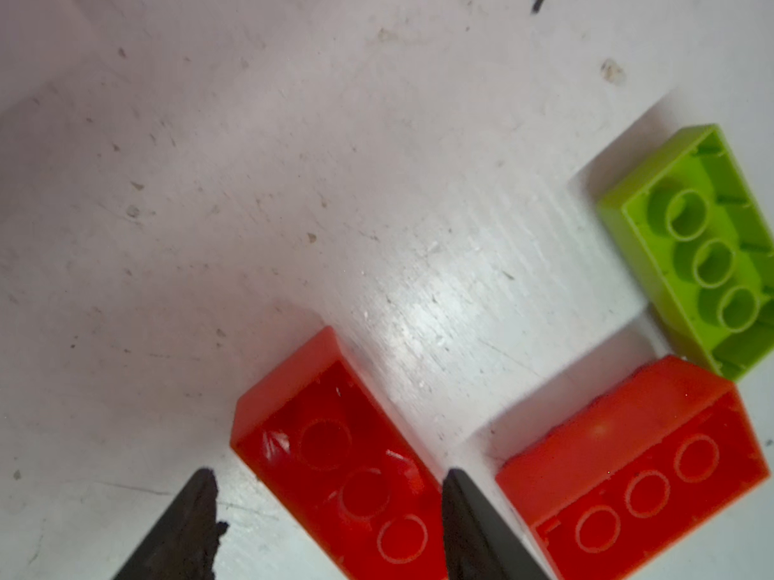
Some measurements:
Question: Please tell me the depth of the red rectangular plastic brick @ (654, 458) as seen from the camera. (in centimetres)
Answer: I'd say 11.6 cm.

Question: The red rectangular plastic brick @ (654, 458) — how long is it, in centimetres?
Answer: 6.3 cm.

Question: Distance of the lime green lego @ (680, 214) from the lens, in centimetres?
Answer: It's about 11.8 cm away.

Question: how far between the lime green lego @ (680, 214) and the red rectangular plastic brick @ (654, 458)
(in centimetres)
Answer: Looks like 6.3 cm.

